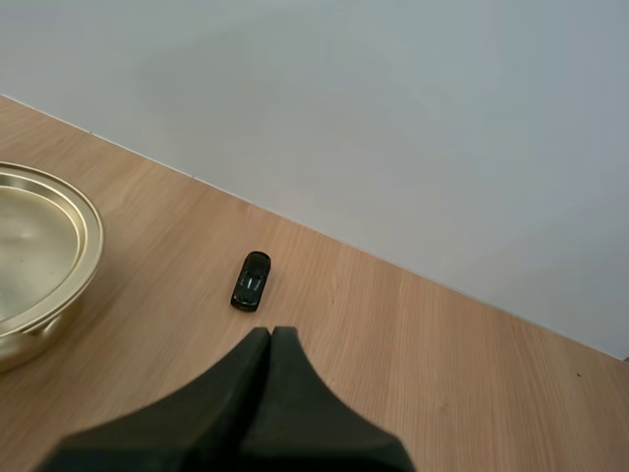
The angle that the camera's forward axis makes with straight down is 48 deg.
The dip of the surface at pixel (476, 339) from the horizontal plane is 0 deg.
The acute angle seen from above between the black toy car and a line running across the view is 81 deg.
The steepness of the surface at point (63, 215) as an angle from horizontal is 13 deg.
